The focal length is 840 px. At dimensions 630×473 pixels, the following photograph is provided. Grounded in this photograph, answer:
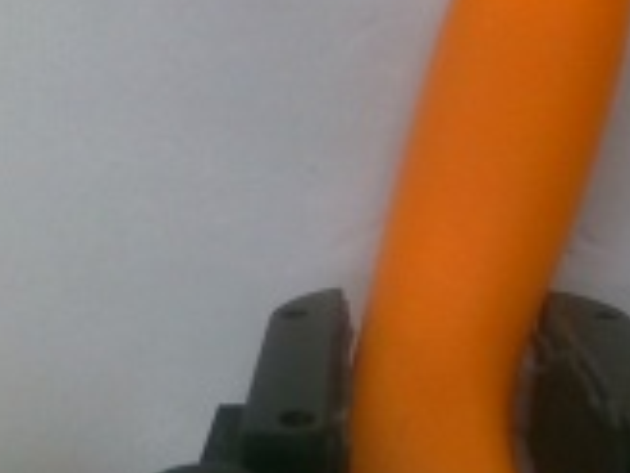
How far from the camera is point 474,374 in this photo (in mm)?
82

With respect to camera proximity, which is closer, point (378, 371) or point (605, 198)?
point (378, 371)

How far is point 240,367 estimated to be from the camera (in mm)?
110

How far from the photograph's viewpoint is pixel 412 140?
93mm

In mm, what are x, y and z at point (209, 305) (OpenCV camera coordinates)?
(-14, 10, 114)

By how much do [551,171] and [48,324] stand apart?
0.232ft

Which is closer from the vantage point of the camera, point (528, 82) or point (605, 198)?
point (528, 82)

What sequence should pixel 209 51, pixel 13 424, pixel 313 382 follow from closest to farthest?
1. pixel 313 382
2. pixel 13 424
3. pixel 209 51

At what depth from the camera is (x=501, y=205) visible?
0.09 meters

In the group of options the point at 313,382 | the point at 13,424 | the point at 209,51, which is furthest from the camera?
the point at 209,51

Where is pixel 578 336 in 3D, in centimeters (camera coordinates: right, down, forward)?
(2.6, 1.0, 8.2)

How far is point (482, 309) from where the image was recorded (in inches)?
3.28

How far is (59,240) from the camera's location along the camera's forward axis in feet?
0.40

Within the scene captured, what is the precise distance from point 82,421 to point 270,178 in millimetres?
42

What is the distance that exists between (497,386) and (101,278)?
6.0cm

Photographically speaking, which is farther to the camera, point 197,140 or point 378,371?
point 197,140

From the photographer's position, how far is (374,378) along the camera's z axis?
0.08m

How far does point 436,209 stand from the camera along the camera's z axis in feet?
0.28

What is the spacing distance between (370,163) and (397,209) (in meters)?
0.03

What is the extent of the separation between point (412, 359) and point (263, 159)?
49 mm

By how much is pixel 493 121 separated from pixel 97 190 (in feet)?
0.20

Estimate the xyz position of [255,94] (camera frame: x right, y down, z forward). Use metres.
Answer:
(-0.009, -0.021, 0.128)

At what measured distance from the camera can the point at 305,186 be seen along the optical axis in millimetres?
120
